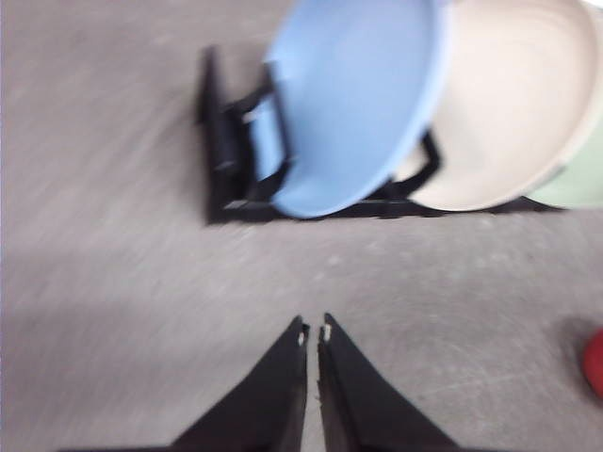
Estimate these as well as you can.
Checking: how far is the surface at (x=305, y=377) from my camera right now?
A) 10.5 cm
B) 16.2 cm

A

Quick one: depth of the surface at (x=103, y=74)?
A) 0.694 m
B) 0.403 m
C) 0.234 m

B

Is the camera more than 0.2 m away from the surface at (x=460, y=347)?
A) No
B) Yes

B

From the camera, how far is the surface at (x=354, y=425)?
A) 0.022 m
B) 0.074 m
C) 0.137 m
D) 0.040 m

B

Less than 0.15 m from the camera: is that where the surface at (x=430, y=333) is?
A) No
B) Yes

A

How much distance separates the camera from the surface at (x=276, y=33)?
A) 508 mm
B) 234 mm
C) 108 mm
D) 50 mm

A

